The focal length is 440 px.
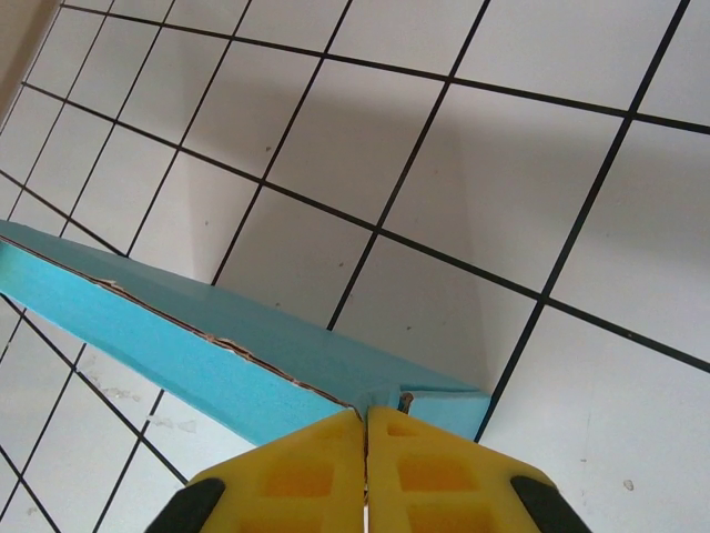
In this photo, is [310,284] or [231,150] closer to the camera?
[310,284]

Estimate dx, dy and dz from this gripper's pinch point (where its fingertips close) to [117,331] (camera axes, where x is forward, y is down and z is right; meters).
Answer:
(0.052, -0.014, -0.081)

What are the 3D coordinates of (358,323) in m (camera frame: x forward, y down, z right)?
(0.254, 0.030, 0.002)

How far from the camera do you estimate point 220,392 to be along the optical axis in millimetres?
120

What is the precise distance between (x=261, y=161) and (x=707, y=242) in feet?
0.86

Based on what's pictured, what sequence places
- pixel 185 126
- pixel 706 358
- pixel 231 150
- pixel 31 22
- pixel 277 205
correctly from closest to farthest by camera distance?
pixel 706 358 → pixel 277 205 → pixel 231 150 → pixel 185 126 → pixel 31 22

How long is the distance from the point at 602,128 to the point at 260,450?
0.742ft

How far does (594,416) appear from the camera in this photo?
0.19 meters

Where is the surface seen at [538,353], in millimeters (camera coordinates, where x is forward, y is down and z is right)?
(210, 40, 88)

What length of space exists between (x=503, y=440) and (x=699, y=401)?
0.08 meters

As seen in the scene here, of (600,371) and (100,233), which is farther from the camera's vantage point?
(100,233)

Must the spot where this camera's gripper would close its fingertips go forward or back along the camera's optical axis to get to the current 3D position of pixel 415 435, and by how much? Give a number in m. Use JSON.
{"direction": "back", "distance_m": 0.017}

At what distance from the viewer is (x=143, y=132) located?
0.38 meters

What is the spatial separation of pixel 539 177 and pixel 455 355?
103 millimetres

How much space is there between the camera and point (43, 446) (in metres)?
0.35

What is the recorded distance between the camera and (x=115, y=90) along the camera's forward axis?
1.367 ft

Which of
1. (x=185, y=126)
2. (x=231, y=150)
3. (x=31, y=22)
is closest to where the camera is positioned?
(x=231, y=150)

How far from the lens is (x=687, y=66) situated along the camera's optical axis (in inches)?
8.15

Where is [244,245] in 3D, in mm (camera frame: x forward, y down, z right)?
(304, -17, -76)

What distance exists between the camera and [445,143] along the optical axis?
0.25 meters

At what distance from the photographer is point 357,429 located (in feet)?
0.26

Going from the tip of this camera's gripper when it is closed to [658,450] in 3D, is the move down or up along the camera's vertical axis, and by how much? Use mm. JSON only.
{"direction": "down", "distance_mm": 41}

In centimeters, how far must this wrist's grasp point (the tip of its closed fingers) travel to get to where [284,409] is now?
2.4

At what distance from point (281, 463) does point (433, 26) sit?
283mm

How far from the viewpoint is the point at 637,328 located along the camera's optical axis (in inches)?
7.65

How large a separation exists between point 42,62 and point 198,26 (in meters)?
0.24
